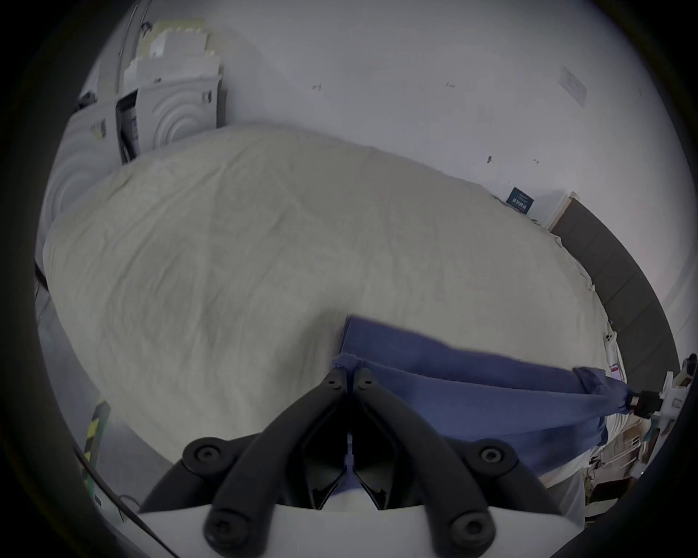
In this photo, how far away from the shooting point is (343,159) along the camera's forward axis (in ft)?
1.840

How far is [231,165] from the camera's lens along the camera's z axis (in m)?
0.401

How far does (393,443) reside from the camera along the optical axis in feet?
0.178

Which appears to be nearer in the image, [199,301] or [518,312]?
[199,301]

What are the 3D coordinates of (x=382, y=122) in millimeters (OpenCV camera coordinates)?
(165, -797, 843)

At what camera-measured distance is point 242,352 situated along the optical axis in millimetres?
162

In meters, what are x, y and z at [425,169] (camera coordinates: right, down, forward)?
(0.324, -0.472, 0.763)

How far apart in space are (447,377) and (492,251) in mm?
350

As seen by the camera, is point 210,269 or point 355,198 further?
point 355,198

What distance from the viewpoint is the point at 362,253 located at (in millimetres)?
285

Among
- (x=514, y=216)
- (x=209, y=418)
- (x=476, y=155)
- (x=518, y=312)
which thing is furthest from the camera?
(x=476, y=155)

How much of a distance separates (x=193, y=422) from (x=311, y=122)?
1.265 metres

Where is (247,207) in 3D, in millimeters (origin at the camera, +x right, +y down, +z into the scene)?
(-170, -119, 301)

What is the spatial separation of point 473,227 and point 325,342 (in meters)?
0.468

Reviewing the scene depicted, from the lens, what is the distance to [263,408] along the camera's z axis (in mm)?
137

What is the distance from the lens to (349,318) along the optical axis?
210 mm

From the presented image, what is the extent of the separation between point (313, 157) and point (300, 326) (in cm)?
51.9

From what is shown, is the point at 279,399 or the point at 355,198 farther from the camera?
the point at 355,198

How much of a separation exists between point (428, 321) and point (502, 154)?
3.762 ft

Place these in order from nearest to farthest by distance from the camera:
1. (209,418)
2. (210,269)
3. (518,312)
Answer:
(209,418) → (210,269) → (518,312)

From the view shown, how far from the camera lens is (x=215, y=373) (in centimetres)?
14.2

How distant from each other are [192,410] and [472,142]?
1.303 meters

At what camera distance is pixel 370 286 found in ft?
0.821
